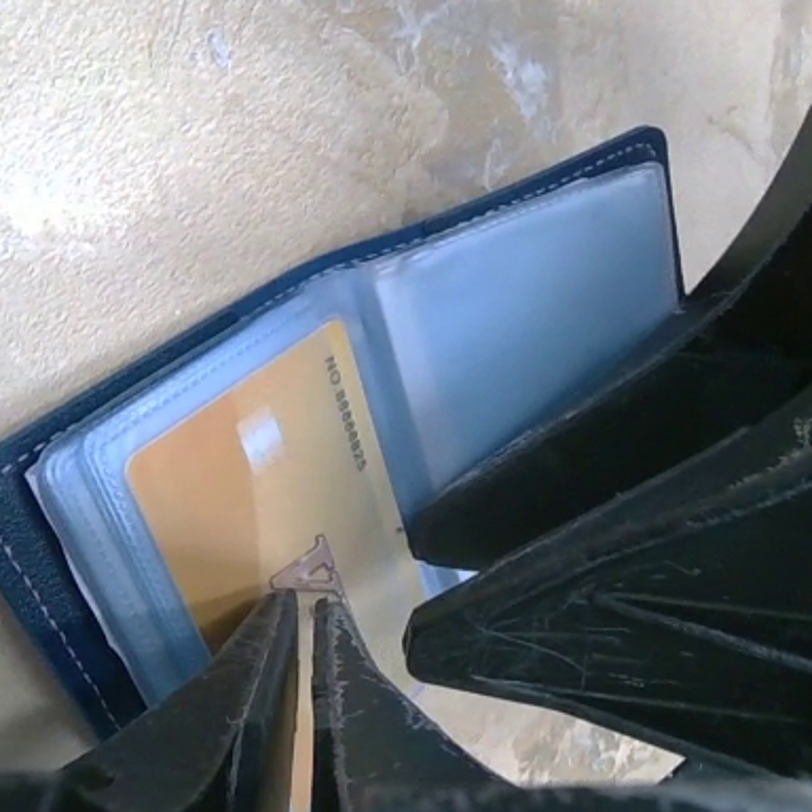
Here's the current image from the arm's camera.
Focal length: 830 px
**Question:** In the direction the gripper is pointing, how far off is the gold credit card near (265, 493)? Roughly is fine.
**Answer:** 2 cm.

